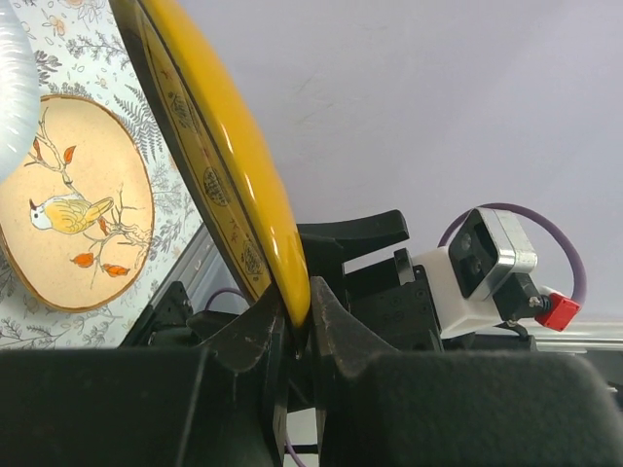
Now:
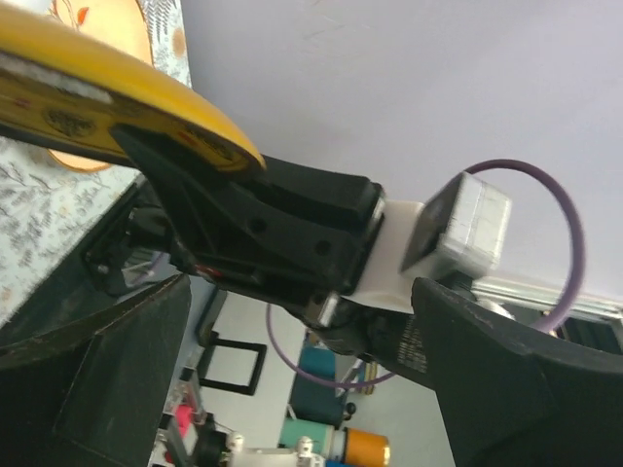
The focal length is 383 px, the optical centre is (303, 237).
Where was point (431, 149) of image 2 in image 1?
[454, 199]
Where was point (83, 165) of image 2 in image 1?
[85, 304]
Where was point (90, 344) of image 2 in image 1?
on the gripper
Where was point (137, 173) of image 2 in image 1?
[152, 294]
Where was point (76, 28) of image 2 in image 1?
[63, 168]
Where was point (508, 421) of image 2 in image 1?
on the gripper
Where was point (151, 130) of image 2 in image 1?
moved
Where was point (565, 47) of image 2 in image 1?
[565, 66]
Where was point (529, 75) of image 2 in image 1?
[536, 102]
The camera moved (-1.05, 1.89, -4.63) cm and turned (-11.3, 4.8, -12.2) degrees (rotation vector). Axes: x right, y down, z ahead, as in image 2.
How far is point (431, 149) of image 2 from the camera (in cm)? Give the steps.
In image 1: (454, 199)
Lens distortion: small
Corrected for the turn = (454, 199) rotated by (11.3, -4.8, 12.2) degrees = (435, 153)
Parallax in x = 435 - 431 = 4 px, too small to triangulate
Depth: about 67.0 cm
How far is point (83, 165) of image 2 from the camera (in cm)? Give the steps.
In image 1: (85, 304)
Lens distortion: small
Corrected for the turn = (85, 304) rotated by (11.3, -4.8, 12.2) degrees = (39, 177)
Parallax in x = 39 - 83 = -44 px
Pixels from centre = 39 - 303 = -264 px
Depth = (focal length * move right - pixels from centre * move ahead) / parallax = (383 * (-1.05) - (-264) * (-4.63)) / (-44) = (-402.15 - 1222.32) / (-44) = -1624.47 / (-44) = 36.9 cm
